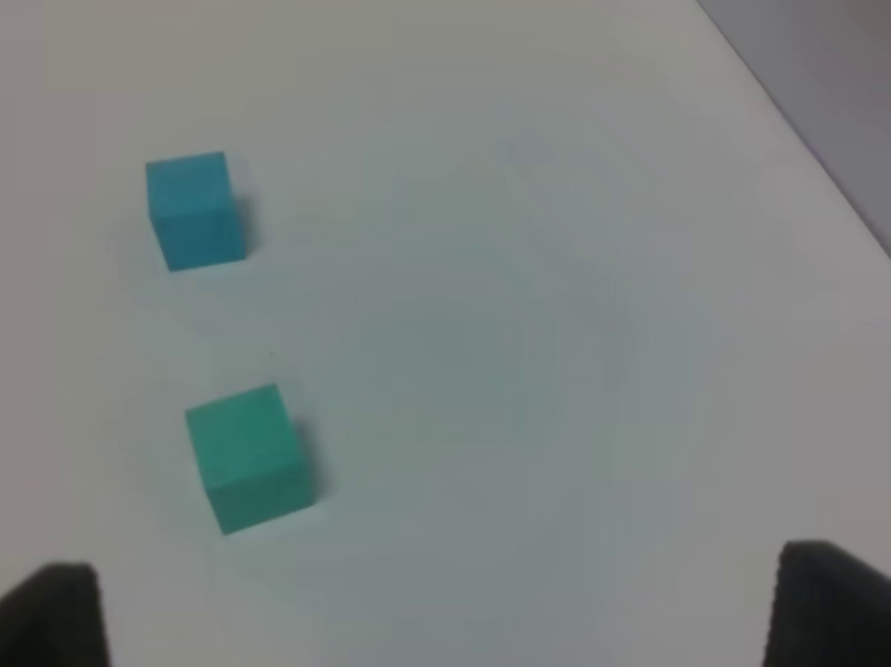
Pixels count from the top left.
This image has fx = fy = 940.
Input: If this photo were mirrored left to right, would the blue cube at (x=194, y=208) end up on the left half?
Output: No
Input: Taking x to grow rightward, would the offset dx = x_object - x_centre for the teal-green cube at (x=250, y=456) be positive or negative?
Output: Negative
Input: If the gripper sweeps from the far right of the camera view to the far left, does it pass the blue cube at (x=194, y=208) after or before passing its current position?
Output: After
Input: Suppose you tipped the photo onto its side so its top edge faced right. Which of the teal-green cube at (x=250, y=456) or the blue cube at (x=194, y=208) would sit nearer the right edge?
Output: The blue cube
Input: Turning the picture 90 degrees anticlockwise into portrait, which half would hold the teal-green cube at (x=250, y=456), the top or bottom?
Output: Bottom
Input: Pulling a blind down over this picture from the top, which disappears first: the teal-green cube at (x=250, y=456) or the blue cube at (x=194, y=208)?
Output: The blue cube
